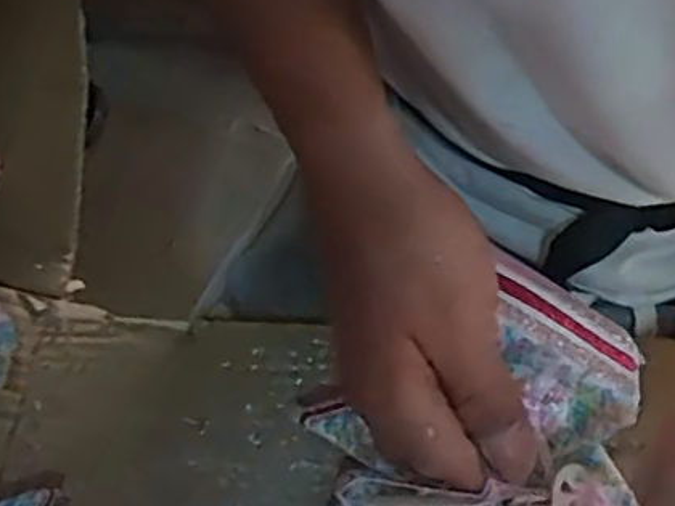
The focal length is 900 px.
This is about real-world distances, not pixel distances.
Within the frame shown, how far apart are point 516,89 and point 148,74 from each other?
825 millimetres

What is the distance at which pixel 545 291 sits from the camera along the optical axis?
1.259 feet

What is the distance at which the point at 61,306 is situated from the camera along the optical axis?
1.688 ft

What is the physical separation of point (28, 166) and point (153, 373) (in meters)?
0.237

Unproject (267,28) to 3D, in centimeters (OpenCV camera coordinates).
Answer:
(-2.6, -8.9, 38.1)

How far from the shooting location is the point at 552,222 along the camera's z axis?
1.498 ft

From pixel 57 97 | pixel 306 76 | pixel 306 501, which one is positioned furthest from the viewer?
pixel 57 97

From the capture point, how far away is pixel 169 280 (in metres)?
1.199

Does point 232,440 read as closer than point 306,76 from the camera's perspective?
No

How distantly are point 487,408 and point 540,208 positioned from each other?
16.2 cm

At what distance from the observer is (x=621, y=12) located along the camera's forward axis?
11.49 inches

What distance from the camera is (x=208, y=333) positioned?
507 millimetres

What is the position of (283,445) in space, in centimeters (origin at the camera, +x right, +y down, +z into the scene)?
(-2.7, 10.2, 47.0)

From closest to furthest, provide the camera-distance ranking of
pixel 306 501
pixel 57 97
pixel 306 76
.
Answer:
pixel 306 76 → pixel 306 501 → pixel 57 97

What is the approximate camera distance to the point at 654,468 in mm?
450

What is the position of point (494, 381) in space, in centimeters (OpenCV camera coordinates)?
(5.9, 4.8, 32.6)

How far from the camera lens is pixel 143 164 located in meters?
1.139

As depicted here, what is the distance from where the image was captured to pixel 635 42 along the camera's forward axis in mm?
307

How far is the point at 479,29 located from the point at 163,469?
283 mm

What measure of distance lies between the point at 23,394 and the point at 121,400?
0.050 meters

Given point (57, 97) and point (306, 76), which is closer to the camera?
point (306, 76)

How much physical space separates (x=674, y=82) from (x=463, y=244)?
9.6 centimetres
